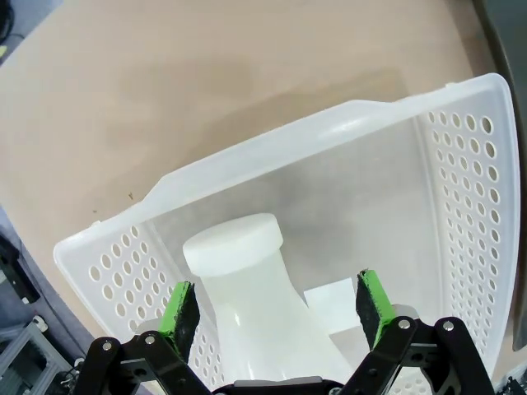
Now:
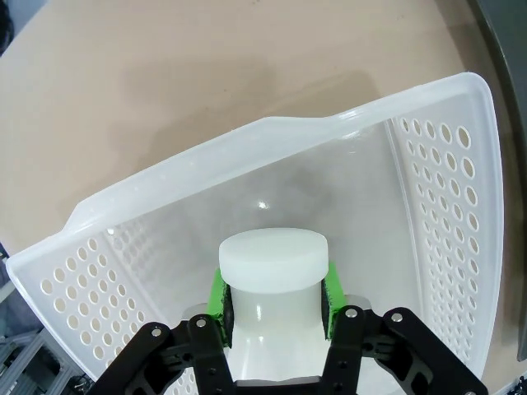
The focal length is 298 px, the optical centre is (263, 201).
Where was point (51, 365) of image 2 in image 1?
[37, 360]
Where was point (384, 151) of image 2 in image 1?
[408, 141]
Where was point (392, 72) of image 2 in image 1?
[418, 72]
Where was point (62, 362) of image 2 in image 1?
[49, 357]
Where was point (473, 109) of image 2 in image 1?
[495, 105]
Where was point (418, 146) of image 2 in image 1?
[440, 138]
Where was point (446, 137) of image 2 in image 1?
[468, 129]
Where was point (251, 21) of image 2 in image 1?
[300, 16]
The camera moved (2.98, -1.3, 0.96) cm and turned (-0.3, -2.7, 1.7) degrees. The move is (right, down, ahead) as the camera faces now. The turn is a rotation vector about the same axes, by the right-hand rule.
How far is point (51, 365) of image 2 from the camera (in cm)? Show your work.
Same point in image 1: (37, 360)
Lens distortion: too large to triangulate
Depth by eye ~ 149.4 cm
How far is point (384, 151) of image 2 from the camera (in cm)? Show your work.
Same point in image 1: (408, 141)
Lens distortion: too large to triangulate
Depth by eye ~ 15.0 cm
